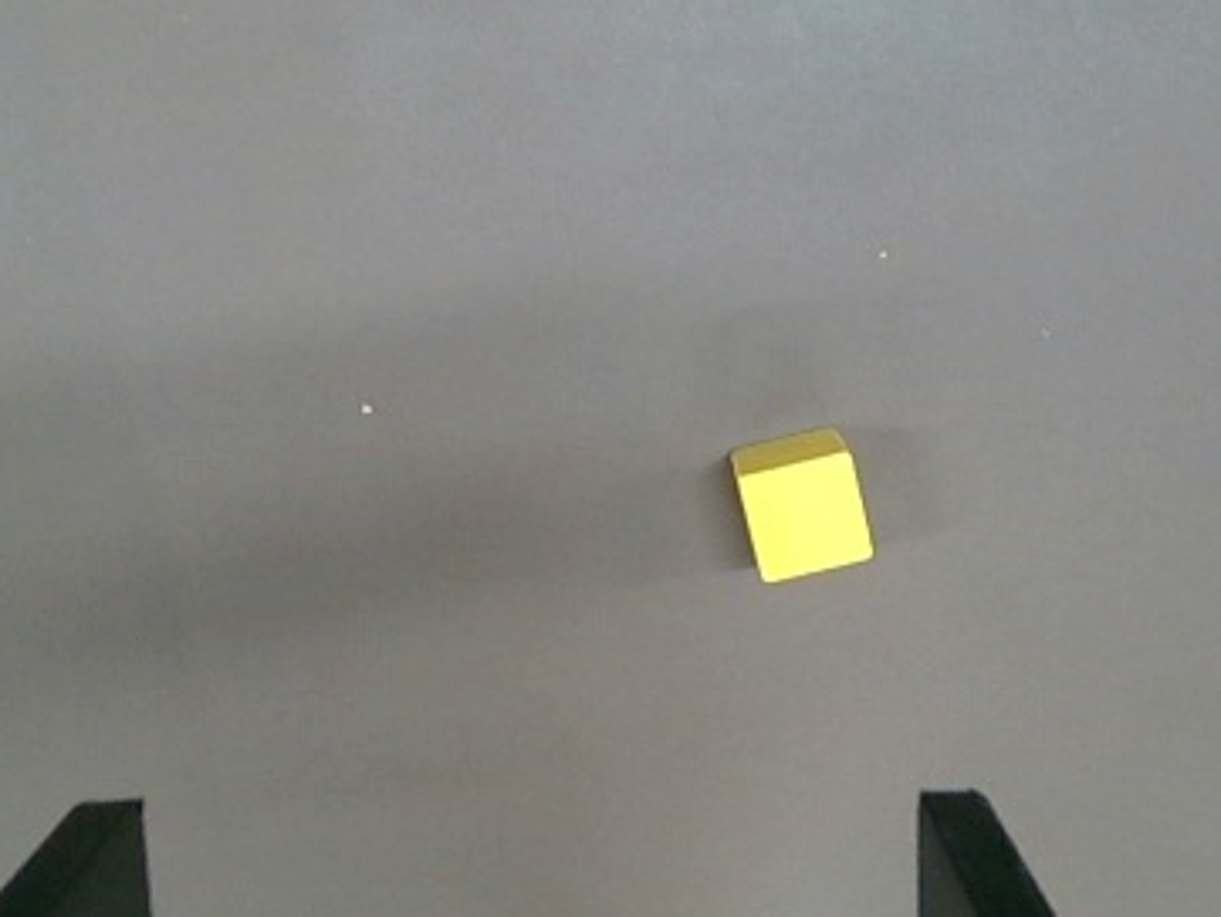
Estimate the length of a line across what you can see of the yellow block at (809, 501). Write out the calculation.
Actual span ≈ 4.7 cm
Opposite edges: (748, 517), (857, 490)
Apparent span = √((857 − 748)² + (517 − 490)²) = 112 px
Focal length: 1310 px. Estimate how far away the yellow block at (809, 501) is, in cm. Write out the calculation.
Depth = focal length × actual span ÷ apparent span = 1310 × 4.7 ÷ 112 = 55.0 cm
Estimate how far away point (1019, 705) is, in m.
0.619
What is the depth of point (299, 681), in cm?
62.7
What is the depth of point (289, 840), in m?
0.642
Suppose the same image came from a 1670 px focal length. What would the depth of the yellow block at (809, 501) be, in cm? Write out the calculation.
Depth = focal length × actual span ÷ apparent span = 1670 × 4.7 ÷ 112 = 70.1 cm
